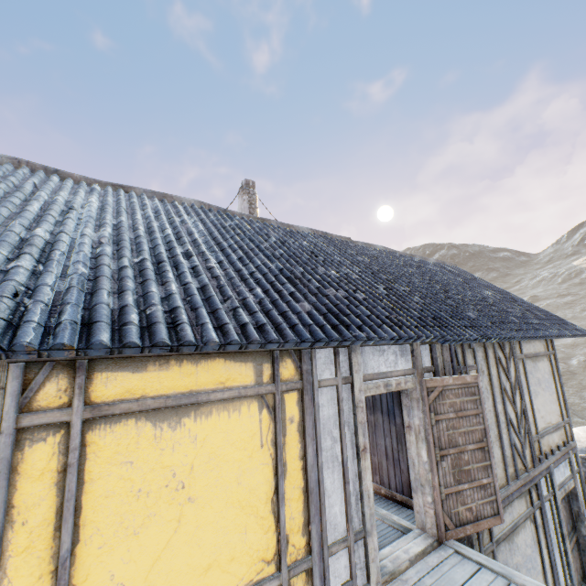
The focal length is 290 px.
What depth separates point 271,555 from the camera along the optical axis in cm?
288

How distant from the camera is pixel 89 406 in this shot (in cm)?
229

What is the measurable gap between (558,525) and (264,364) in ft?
26.6

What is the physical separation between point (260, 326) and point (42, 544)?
215 cm

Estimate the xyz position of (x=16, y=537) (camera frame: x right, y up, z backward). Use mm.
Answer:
(-1862, -1647, -1970)

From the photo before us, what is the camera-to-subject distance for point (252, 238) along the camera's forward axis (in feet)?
17.4

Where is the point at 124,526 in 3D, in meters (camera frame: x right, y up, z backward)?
(-1.32, -1.83, -2.30)

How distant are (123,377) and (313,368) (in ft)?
6.56

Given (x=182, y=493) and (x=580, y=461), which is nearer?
(x=182, y=493)

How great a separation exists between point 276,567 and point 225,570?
544mm

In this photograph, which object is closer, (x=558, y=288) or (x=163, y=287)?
(x=163, y=287)

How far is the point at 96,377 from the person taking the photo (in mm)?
2375

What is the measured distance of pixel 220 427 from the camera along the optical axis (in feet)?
9.31

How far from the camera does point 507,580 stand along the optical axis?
342 centimetres

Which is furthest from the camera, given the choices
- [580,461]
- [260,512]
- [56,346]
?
[580,461]

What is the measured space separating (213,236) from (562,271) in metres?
90.3

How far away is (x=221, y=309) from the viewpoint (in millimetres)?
2738

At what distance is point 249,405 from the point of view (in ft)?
9.98

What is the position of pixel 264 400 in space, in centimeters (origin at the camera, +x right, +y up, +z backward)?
(-31, -115, -314)

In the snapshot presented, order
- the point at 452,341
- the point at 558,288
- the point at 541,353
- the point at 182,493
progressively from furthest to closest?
the point at 558,288 > the point at 541,353 > the point at 452,341 > the point at 182,493

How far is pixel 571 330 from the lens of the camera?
7.70 m

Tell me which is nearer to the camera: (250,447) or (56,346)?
(56,346)

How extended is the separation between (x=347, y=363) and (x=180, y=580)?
265 centimetres
